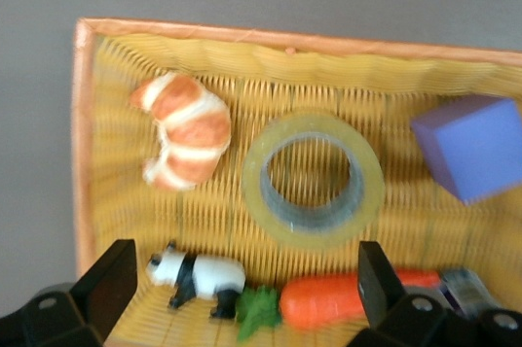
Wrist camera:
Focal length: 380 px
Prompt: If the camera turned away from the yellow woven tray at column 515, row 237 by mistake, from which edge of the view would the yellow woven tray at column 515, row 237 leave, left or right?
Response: right

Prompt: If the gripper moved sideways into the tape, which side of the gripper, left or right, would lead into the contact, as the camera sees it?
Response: right

